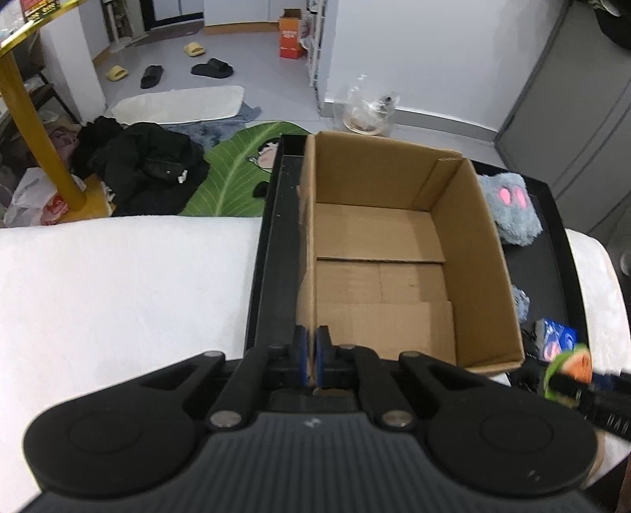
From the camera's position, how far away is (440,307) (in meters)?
0.246

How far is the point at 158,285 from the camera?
0.861 ft

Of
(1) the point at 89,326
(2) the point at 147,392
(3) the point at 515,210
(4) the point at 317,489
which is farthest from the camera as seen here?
(3) the point at 515,210

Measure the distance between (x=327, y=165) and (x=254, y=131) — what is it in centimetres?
94.2

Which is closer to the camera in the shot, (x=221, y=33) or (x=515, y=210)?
(x=515, y=210)

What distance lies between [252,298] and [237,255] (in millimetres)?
63

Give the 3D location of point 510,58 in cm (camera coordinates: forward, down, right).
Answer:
(79.1, -87.5, 85.5)

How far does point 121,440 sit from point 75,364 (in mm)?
274

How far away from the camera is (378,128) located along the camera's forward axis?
1.044m

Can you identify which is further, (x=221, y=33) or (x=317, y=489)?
(x=221, y=33)

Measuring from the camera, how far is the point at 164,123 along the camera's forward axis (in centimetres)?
104.8

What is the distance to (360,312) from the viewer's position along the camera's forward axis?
0.238 m

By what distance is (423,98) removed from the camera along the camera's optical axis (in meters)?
1.058

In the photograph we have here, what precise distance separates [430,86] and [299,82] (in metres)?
0.648

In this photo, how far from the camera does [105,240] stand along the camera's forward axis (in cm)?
27.7

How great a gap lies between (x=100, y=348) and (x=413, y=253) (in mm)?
326

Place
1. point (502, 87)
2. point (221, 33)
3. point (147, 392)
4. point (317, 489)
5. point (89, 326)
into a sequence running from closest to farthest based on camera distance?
point (317, 489) → point (147, 392) → point (89, 326) → point (502, 87) → point (221, 33)

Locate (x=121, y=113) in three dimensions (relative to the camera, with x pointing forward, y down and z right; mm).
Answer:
(1089, -744, -944)

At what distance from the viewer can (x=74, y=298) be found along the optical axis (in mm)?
243

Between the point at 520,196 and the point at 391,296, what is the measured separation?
22.1 centimetres

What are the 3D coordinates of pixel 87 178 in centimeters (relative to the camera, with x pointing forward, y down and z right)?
(84.3, -32.3, -85.5)

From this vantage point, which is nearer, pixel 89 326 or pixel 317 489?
pixel 317 489

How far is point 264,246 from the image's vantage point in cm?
27.6
